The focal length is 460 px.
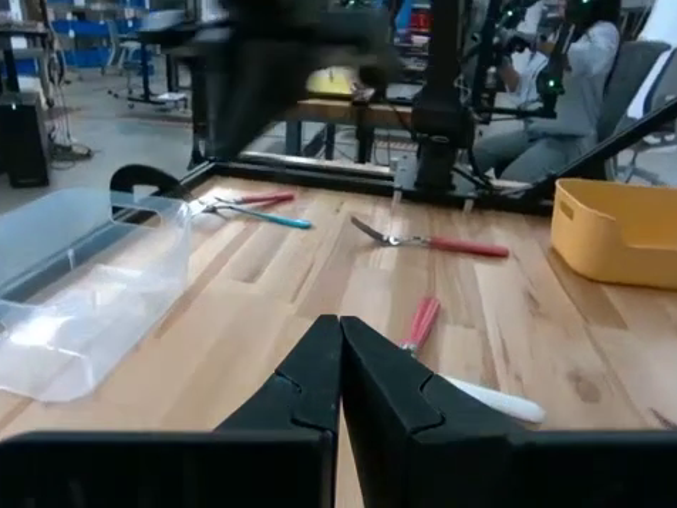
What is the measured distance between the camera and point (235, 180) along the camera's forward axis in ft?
2.51

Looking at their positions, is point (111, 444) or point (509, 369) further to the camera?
point (509, 369)

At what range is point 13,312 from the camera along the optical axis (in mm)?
253

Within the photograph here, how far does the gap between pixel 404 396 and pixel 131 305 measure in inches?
12.56

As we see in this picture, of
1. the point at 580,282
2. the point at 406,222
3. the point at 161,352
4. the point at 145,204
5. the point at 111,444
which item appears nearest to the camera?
the point at 111,444

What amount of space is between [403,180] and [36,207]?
53.0 centimetres

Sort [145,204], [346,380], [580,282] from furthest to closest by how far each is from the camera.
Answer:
[580,282]
[145,204]
[346,380]

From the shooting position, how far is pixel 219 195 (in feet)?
2.27

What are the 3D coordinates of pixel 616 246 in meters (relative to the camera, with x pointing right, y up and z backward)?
(0.286, 0.007, -0.498)

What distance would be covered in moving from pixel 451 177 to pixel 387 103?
3.643 ft

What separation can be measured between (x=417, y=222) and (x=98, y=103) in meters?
5.91

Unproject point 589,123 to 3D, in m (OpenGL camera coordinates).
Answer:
(0.940, 0.493, -1.809)

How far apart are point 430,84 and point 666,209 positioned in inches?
13.24

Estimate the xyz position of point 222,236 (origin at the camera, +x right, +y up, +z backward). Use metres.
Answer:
(-0.144, 0.021, -0.561)

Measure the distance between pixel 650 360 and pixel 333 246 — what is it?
12.81 inches

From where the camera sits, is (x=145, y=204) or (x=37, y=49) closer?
(x=145, y=204)

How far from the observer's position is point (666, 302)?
0.50 meters

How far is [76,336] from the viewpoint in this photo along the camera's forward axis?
0.28 m

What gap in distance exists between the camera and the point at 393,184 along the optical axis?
74.4cm

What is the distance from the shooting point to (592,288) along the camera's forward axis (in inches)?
20.42

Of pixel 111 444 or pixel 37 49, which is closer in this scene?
pixel 111 444

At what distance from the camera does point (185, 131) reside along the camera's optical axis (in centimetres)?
488.5

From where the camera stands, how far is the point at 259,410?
0.06 meters
